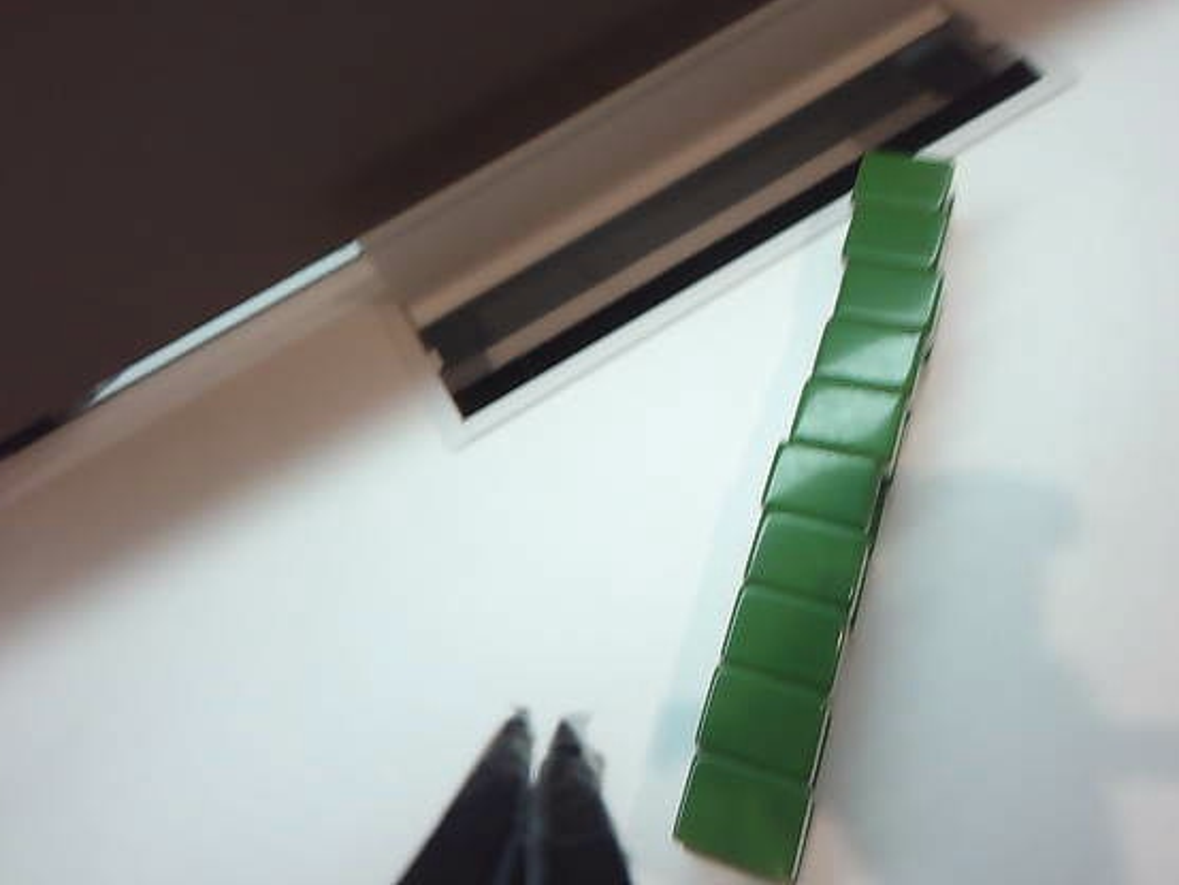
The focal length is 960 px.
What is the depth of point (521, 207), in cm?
55.1
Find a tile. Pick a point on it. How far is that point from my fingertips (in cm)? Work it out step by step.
Where the fingertips would meet: at (535, 763), depth ≈ 9.5 cm
Tile: at (743, 815), depth ≈ 34.5 cm
Forward = object depth - fingertip depth = 34.5 - 9.5 = 25.0 cm
Right of the fingertips ≈ 4.9 cm
Down from the fingertips ≈ 11.9 cm
Total distance = √(forward² + right² + down²) = √(25.0² + 4.9² + 11.9²) = 28.1 cm
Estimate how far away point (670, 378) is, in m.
0.497
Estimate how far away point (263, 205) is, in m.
0.500
